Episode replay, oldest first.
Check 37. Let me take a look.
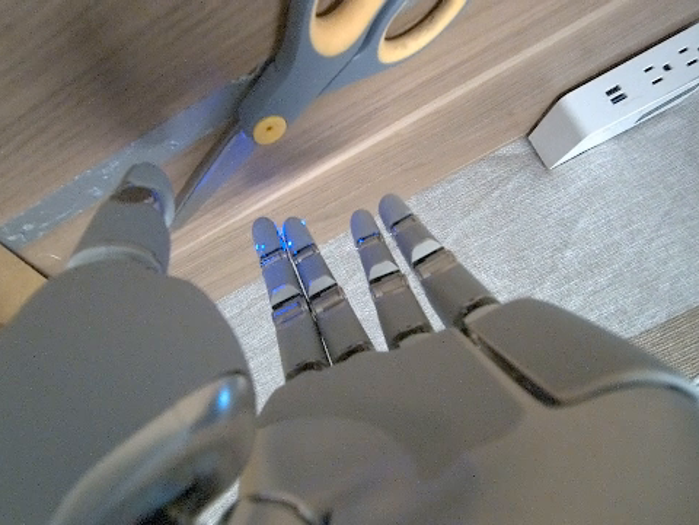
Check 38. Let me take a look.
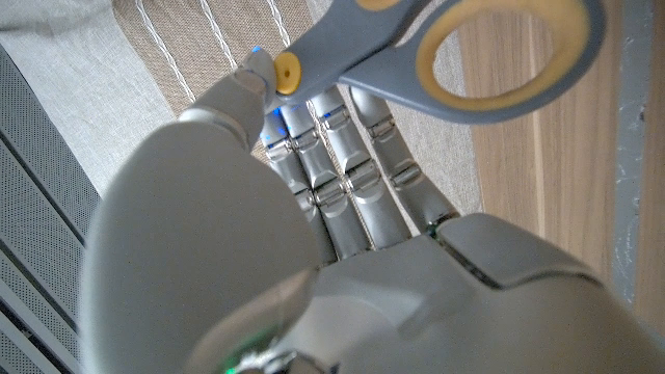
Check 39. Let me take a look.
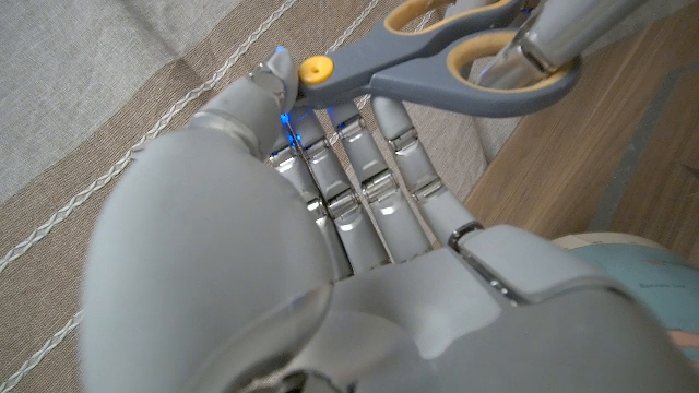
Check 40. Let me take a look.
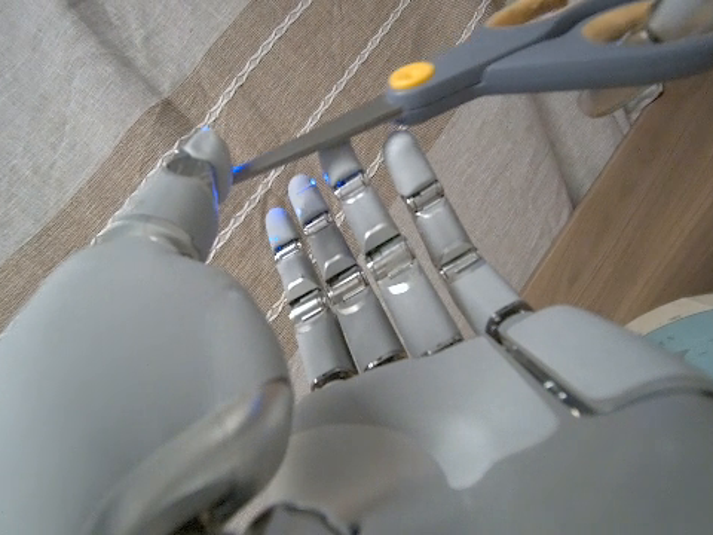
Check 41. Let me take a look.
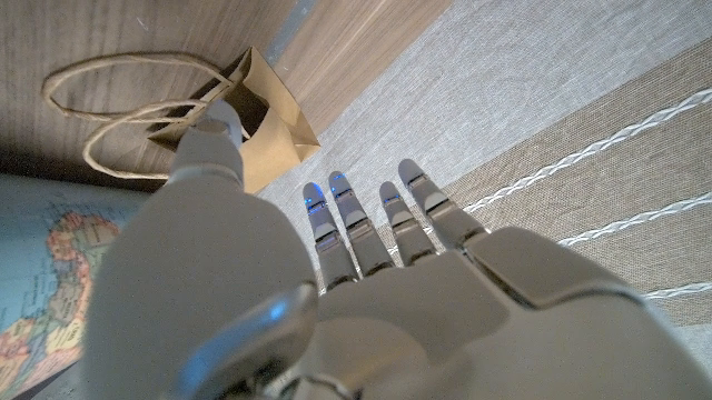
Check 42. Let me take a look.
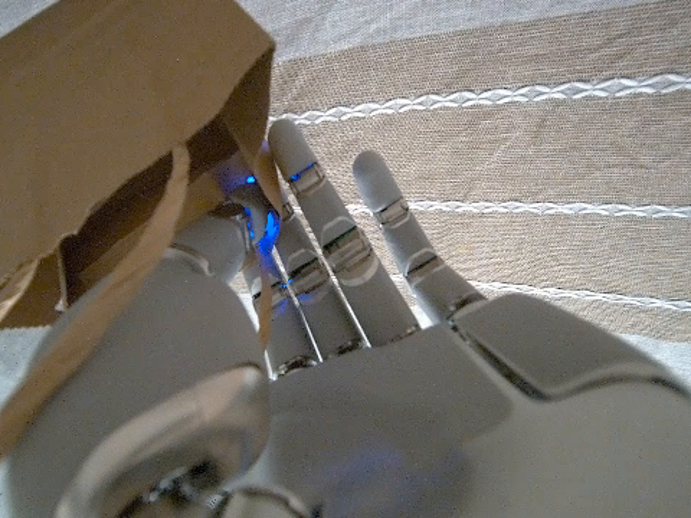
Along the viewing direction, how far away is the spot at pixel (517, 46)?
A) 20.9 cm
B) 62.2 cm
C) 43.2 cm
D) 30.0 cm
D
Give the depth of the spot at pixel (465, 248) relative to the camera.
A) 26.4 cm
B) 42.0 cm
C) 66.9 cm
B
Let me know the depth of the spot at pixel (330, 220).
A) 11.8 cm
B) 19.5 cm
A
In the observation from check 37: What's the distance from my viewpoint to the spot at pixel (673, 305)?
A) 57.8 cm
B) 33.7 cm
B
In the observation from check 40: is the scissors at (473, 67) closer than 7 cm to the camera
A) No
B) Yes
A
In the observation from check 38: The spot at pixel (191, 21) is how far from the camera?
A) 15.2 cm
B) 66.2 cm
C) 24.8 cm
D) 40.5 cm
D
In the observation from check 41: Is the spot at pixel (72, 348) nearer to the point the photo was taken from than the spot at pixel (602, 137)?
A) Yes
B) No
A
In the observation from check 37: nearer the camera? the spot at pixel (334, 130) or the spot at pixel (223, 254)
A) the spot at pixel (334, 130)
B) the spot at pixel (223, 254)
A
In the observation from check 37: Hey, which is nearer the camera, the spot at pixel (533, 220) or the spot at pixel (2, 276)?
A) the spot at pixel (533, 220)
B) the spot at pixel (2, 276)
B
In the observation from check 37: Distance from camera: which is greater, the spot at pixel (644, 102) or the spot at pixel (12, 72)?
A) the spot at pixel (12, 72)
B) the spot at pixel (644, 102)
B
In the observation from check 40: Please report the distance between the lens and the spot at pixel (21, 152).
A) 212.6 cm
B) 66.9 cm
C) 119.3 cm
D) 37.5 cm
D
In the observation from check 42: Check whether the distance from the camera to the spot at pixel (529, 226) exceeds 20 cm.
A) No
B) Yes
B
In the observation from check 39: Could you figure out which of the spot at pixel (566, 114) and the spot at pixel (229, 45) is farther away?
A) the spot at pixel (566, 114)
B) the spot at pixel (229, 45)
A
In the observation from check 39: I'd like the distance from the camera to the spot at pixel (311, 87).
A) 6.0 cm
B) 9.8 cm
B
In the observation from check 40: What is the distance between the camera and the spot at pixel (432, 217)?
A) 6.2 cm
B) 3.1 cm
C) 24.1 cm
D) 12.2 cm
D
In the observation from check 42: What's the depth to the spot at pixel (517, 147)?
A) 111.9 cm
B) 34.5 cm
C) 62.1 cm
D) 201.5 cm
B
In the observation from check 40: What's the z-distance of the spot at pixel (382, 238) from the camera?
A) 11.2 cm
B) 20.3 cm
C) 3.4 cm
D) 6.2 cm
A
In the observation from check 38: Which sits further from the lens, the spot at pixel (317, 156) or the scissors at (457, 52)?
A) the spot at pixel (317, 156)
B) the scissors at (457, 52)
B
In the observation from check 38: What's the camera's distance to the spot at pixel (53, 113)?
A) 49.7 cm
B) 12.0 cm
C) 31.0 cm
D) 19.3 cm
A
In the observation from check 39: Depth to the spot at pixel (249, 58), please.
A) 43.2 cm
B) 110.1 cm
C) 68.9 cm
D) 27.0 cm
A
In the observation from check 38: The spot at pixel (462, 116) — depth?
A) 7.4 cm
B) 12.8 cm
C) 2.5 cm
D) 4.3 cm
A
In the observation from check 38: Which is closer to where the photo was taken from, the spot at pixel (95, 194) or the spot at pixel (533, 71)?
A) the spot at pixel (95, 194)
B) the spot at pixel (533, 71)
B
